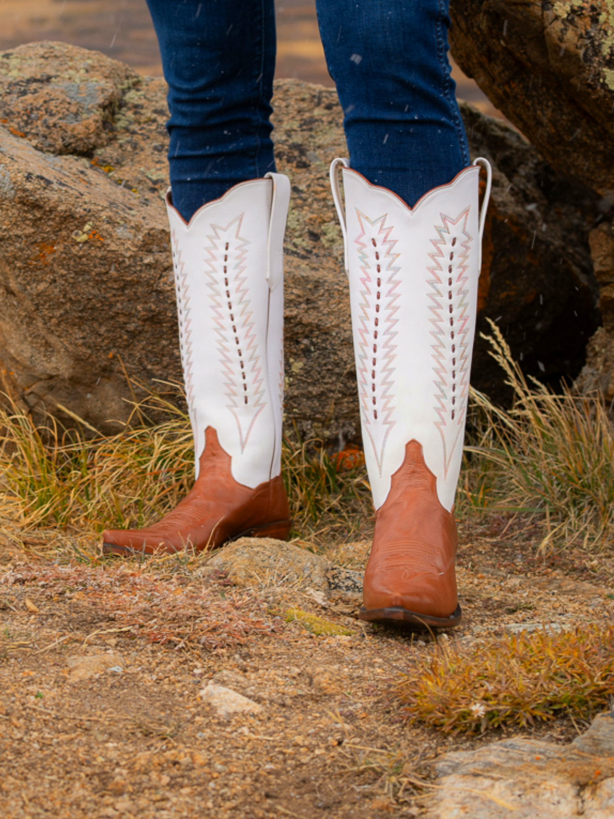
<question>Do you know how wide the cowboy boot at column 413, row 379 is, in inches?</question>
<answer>3.9in.</answer>
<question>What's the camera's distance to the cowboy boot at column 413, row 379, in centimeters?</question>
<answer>101.9cm.</answer>
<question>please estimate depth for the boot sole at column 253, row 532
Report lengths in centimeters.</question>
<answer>122.1cm.</answer>
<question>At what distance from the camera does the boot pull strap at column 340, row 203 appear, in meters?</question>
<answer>1.093m.</answer>
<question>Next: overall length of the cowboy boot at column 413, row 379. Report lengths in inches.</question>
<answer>14.4in.</answer>
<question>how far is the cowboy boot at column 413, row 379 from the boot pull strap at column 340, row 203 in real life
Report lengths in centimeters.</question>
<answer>19.2cm.</answer>
